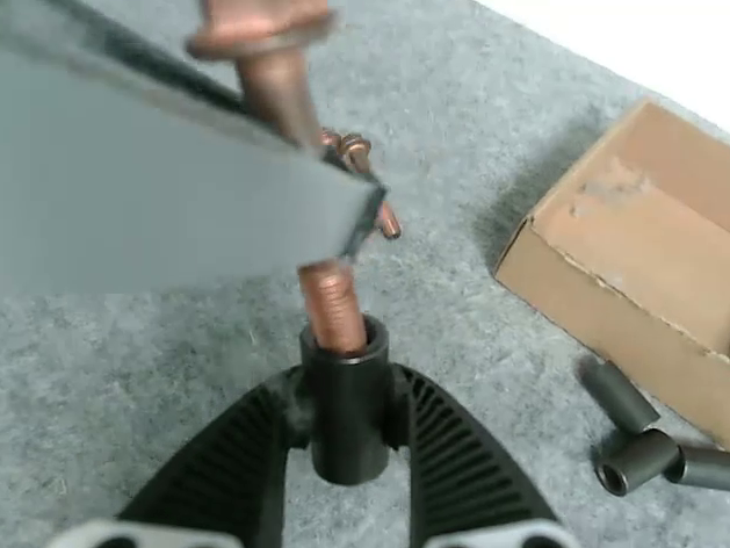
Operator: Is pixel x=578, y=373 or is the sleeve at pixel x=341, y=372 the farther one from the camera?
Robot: Pixel x=578, y=373.
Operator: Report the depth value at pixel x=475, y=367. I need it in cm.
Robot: 26.1cm.
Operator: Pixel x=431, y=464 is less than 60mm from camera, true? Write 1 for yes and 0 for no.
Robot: 0
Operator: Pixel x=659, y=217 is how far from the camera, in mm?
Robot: 348mm.
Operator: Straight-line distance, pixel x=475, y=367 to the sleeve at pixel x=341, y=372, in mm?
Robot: 170mm.
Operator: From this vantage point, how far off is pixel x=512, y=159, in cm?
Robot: 36.7cm.
